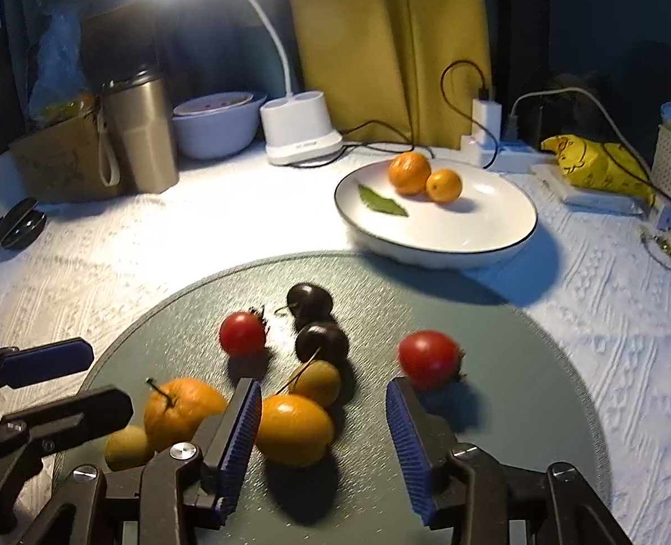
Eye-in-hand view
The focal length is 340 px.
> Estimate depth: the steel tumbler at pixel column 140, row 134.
~338 millimeters
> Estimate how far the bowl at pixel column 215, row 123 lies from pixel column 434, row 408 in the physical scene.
~416 millimeters
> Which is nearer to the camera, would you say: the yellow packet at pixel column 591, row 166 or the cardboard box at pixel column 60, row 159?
The yellow packet
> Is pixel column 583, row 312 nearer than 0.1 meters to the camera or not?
Nope
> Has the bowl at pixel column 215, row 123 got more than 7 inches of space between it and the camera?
Yep
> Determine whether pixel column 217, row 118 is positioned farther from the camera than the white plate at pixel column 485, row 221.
Yep
